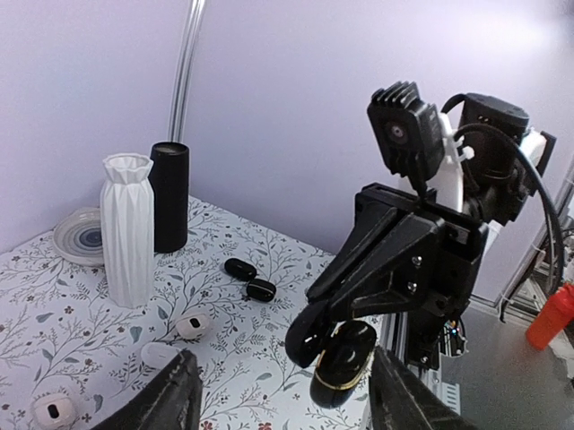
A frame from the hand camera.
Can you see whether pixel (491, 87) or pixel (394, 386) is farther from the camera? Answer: Pixel (491, 87)
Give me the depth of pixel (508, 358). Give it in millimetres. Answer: Roughly 493 millimetres
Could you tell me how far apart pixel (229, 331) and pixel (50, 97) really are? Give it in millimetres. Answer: Roughly 554 millimetres
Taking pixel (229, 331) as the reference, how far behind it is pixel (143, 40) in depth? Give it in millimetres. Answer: Roughly 144 millimetres
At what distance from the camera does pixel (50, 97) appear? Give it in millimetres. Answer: Roughly 448 millimetres
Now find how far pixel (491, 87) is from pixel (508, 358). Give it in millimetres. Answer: Roughly 593 millimetres
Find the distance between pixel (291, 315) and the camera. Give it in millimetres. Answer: Roughly 525 millimetres
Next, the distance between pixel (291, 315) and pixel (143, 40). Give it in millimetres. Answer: Roughly 697 millimetres
